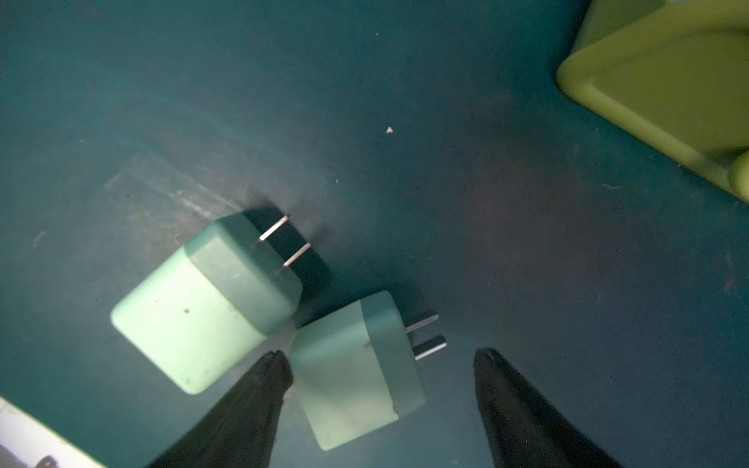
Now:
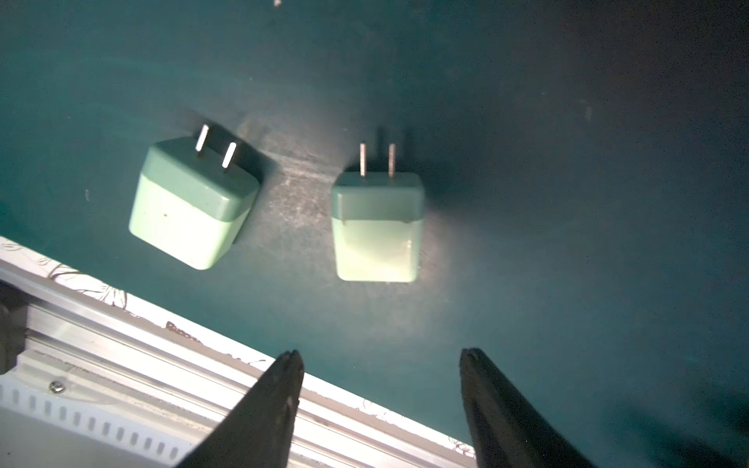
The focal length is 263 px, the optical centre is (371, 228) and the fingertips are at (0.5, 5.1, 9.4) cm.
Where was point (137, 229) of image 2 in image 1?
[124, 319]
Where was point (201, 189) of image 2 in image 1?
[255, 290]
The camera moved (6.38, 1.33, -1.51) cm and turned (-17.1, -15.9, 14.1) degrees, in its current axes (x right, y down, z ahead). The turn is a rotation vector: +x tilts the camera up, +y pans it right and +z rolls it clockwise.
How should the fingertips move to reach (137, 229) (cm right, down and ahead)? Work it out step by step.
Match in image 1: (124, 319)
Lens distortion: small
Without the rotation = (124, 319) rotated by (17.1, 15.9, -14.1) degrees = (259, 266)
Disparity in x = 259 − 137 = 122 px
Pixels from centre = 259 − 371 = -112 px
Depth = (focal length × move right − pixels from centre × move ahead) / disparity = (263 × 6.38 − (-112) × (-1.51)) / 122 = (1677.94 − 169.12) / 122 = 1508.82 / 122 = 12.4 cm
Right of the camera = (x − centre x) × depth / focal length = (137 − 371) × 12.4 / 263 = -11.0 cm
Down from the camera = (y − centre y) × depth / focal length = (229 − 228) × 12.4 / 263 = 0.0 cm
From the fingertips = (right, down, depth) − fingertips = (-11.0, 0.0, 12.4) − (0.5, 5.1, 9.4) = (-11.5, -5.1, 3.0) cm
Would the fingertips close on that exact spot? no
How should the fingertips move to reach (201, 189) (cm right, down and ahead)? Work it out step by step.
Match in image 1: (255, 290)
Lens distortion: small
Without the rotation = (255, 290) rotated by (17.1, 15.9, -14.1) degrees = (344, 224)
Disparity in x = 344 − 201 = 143 px
Pixels from centre = 344 − 371 = -27 px
Depth = (focal length × move right − pixels from centre × move ahead) / disparity = (263 × 6.38 − (-27) × (-1.51)) / 143 = (1677.94 − 40.77) / 143 = 1637.17 / 143 = 11.4 cm
Right of the camera = (x − centre x) × depth / focal length = (201 − 371) × 11.4 / 263 = -7.4 cm
Down from the camera = (y − centre y) × depth / focal length = (189 − 228) × 11.4 / 263 = -1.7 cm
From the fingertips = (right, down, depth) − fingertips = (-7.4, -1.7, 11.4) − (0.5, 5.1, 9.4) = (-7.9, -6.8, 2.0) cm
Would the fingertips close on that exact spot? no
